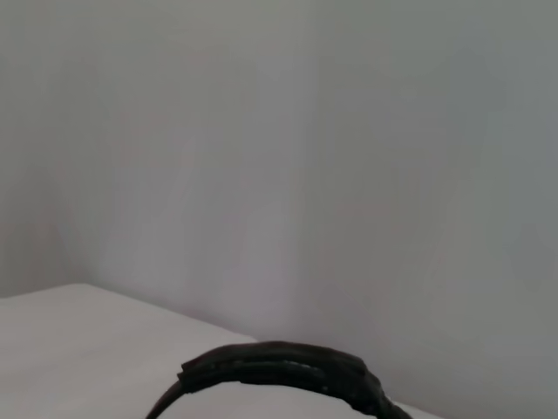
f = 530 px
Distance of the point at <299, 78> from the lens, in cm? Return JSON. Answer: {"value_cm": 53.1}
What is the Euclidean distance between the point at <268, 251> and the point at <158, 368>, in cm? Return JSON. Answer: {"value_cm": 16.4}
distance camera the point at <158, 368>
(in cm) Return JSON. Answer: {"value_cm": 51.5}
